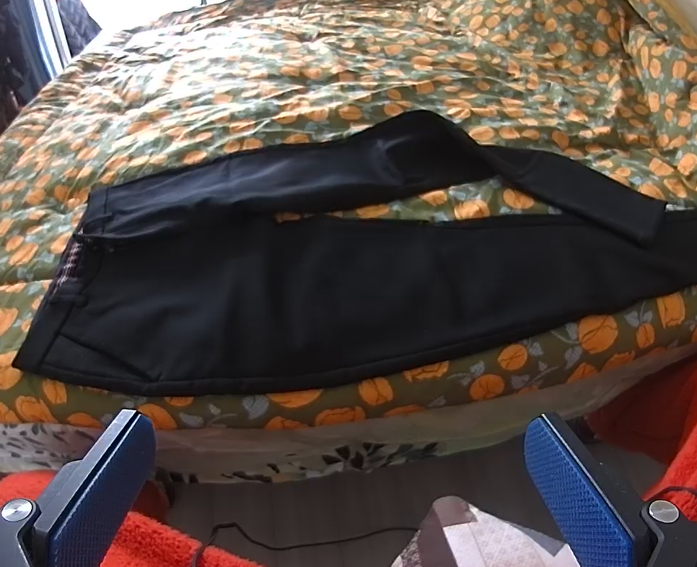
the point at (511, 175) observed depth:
583 millimeters.
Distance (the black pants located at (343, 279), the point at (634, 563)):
412 millimeters.
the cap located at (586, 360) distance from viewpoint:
No cap visible.
